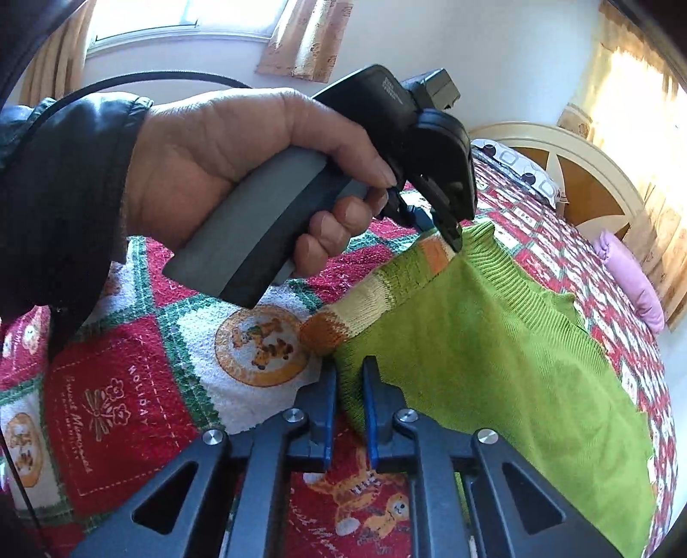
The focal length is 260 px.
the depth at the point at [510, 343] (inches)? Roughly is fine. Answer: 6
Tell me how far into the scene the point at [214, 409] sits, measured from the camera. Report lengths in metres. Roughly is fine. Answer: 0.10
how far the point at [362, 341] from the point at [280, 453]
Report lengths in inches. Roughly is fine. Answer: 3
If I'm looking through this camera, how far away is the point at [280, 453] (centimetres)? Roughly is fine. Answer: 6
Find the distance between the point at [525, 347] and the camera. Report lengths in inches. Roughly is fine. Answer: 6
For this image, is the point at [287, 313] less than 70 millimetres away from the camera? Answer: Nope.
